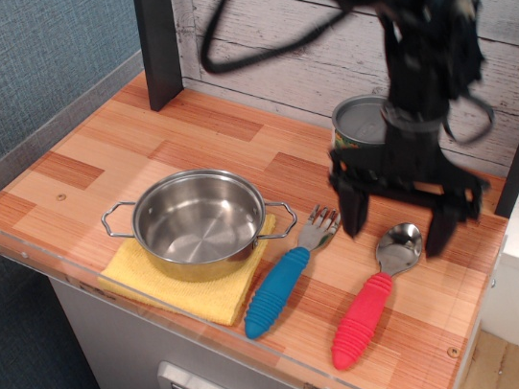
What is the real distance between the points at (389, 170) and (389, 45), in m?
0.08
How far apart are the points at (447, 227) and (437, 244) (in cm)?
1.9
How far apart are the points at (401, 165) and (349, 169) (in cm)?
4.0
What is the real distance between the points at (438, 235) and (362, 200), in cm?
5.8
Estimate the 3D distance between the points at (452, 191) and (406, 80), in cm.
8.6
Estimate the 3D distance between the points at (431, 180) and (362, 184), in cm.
4.7
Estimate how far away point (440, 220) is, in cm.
37.5
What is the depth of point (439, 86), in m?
0.32
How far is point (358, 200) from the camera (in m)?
0.39
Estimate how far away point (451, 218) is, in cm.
37.1
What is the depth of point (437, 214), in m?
0.37
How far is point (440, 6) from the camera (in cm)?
27.3
